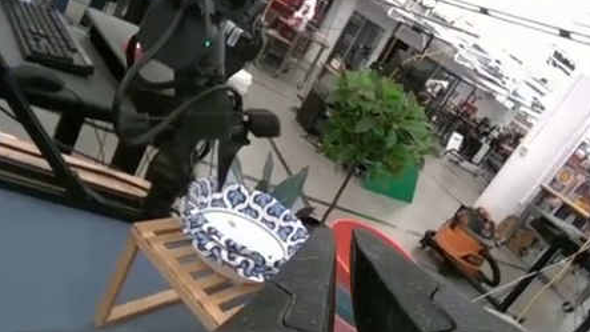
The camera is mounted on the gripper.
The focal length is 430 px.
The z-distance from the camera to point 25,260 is 0.679 m.
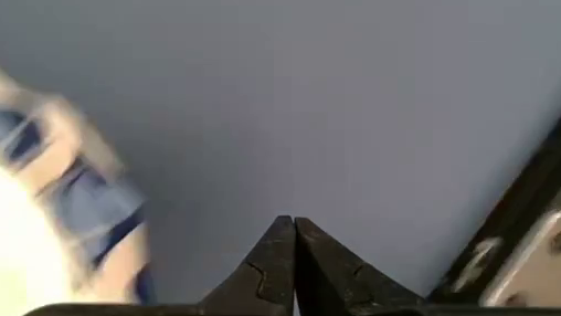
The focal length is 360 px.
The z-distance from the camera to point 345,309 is 0.057 m.
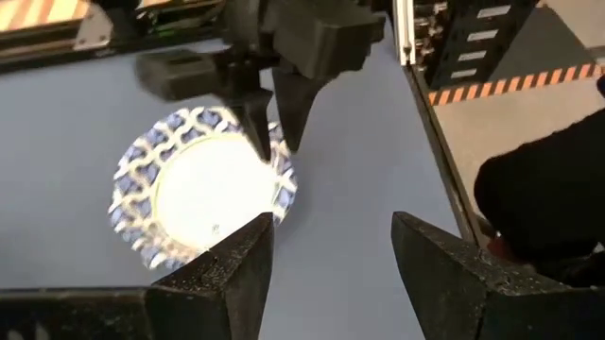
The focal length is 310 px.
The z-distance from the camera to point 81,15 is 0.465 m.
